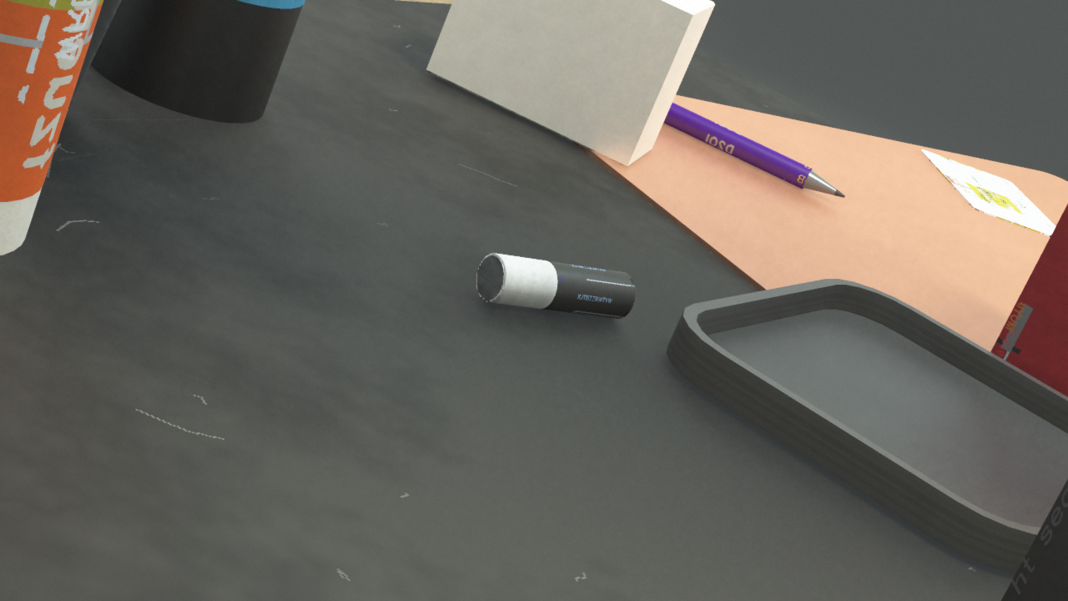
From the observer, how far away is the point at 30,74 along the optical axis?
0.452 meters

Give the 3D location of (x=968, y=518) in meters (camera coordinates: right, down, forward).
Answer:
(0.116, 0.058, 0.532)

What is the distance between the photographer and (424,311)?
54.9 centimetres

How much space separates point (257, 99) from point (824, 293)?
20.1 centimetres

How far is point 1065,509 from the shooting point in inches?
13.05

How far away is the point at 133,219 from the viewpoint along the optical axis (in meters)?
0.528

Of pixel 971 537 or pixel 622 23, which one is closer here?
pixel 971 537

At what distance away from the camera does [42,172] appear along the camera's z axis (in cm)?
47.6

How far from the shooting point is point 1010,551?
0.534 meters

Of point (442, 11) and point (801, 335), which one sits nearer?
point (801, 335)

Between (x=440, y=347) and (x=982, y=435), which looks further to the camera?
(x=982, y=435)

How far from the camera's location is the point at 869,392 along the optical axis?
61.9cm

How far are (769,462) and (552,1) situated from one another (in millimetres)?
265

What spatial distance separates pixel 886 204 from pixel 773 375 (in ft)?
0.960

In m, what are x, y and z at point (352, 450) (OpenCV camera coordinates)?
(-0.041, 0.034, 0.454)

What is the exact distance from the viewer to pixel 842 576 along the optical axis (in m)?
0.496

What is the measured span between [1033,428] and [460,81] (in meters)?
0.260

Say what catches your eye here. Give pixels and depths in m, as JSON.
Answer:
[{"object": "tray", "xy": [891, 403], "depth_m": 0.617}, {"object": "card", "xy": [992, 194], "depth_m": 0.975}]
